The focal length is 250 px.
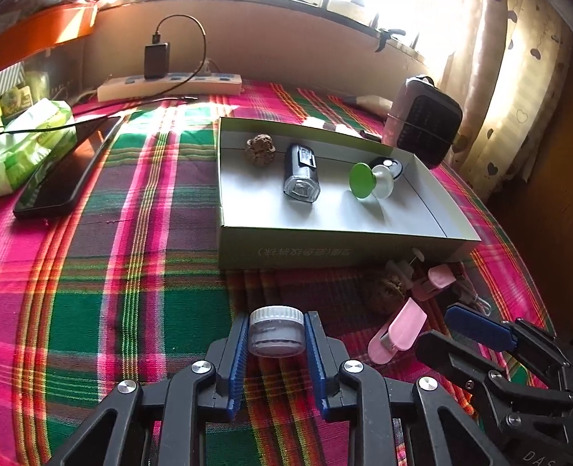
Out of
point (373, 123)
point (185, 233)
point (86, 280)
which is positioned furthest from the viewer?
point (373, 123)

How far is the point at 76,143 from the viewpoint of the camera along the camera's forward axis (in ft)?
0.643

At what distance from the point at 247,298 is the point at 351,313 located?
65mm

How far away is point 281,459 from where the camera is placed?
0.261 ft

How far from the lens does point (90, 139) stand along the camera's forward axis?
0.196 metres

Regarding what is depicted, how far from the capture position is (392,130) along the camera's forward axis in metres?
0.318

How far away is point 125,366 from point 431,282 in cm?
19.4

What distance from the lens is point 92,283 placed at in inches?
4.41

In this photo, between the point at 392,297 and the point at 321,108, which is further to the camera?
the point at 321,108

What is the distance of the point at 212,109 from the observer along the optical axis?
303 mm

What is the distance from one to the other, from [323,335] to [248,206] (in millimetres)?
116

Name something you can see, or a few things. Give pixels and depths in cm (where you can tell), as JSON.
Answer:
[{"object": "bike light", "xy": [300, 175], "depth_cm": 19.2}, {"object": "white lid", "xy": [277, 313], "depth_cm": 10.6}, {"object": "green-walled box", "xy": [332, 248], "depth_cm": 14.6}, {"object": "tissue pack", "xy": [21, 147]}, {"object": "phone", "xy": [63, 173]}, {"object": "walnut", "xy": [260, 150], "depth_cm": 20.5}]

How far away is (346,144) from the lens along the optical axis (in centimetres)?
25.8

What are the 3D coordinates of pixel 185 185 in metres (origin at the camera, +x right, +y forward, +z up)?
(-0.080, 0.187, 0.039)

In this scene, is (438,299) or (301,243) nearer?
(301,243)

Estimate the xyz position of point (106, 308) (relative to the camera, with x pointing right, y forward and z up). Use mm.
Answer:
(-99, 106, -39)

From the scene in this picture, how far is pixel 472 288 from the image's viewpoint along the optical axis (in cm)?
17.7

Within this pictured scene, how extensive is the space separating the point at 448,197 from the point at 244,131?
0.226m
